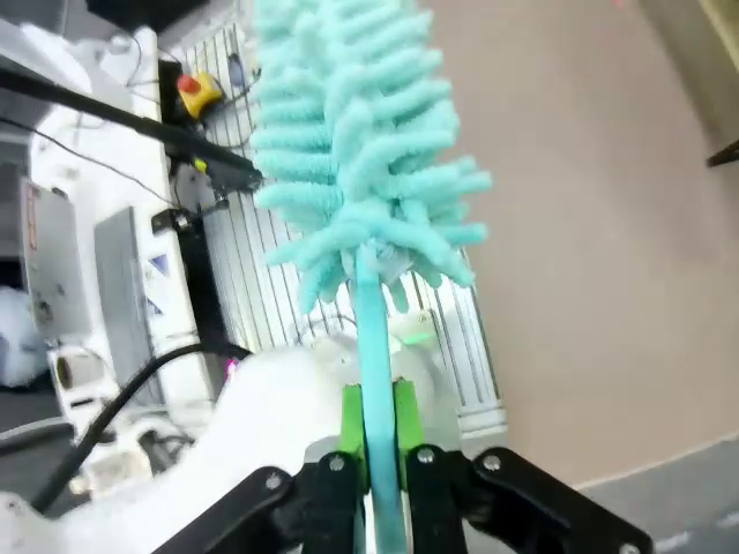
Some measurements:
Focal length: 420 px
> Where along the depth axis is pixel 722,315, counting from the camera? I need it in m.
0.397m
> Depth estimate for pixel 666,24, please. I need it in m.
0.396m
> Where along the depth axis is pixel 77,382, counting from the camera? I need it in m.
0.703m
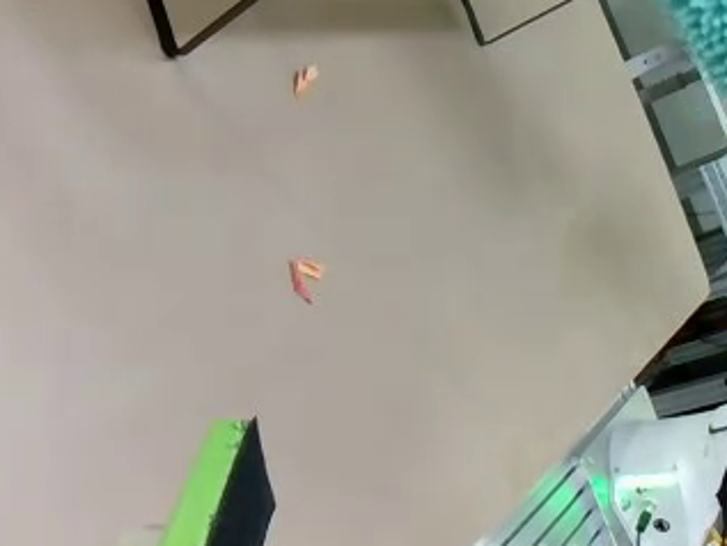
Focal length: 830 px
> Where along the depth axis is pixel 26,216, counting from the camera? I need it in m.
0.414m
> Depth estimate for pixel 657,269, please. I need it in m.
1.013m
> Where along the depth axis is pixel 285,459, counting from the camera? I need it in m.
0.493m
